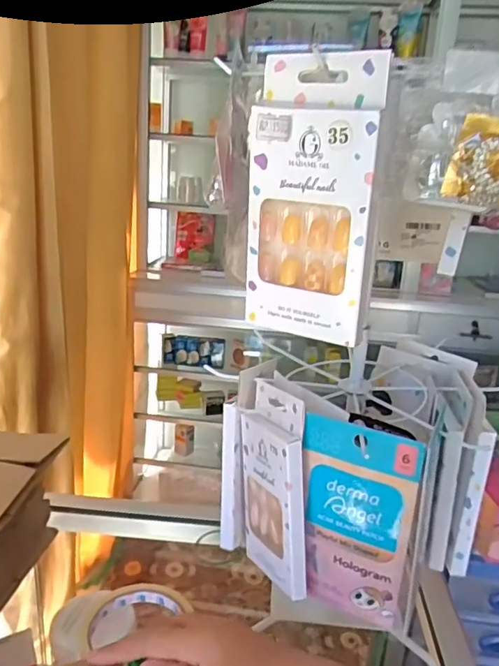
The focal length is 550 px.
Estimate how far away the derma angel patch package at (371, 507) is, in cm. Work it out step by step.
Endpoints: (366, 426), (344, 610)
True size ≈ 12.7 cm
Apparent size = √((366 − 344)² + (610 − 426)²) = 185 px
Distance = focal length × true size / apparent size = 550 × 12.7 / 185 = 37.8 cm
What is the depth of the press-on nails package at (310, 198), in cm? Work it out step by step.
Endpoints: (324, 53), (293, 335)
True size ≈ 14.8 cm
Apparent size = √((324 − 293)² + (335 − 53)²) = 284 px
Distance = focal length × true size / apparent size = 550 × 14.8 / 284 = 28.7 cm
